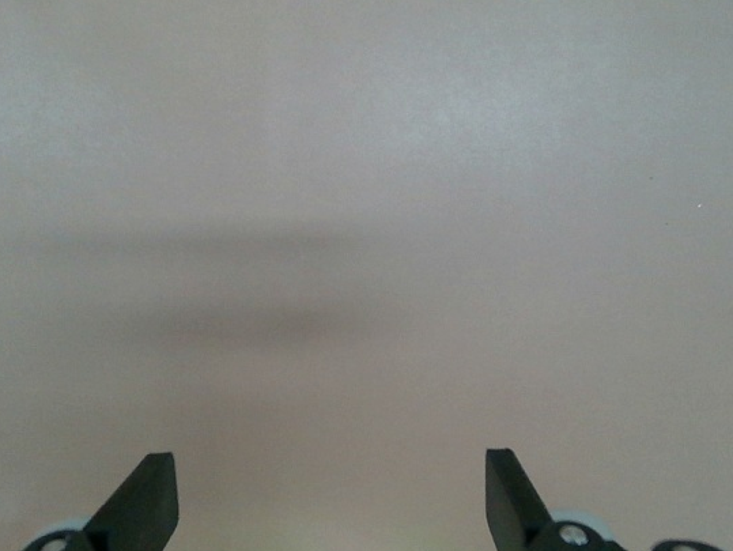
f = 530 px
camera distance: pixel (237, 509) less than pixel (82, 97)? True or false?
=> false
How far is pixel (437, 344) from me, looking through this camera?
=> I'd estimate 25.3 inches.
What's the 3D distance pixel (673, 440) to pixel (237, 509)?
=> ~22.3 inches
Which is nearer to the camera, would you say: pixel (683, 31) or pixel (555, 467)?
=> It looks like pixel (683, 31) is nearer.
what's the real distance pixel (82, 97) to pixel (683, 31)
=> Close to 26.7 inches.
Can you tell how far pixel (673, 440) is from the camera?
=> Close to 25.9 inches.
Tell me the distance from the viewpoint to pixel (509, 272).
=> The camera is 24.5 inches from pixel (509, 272).
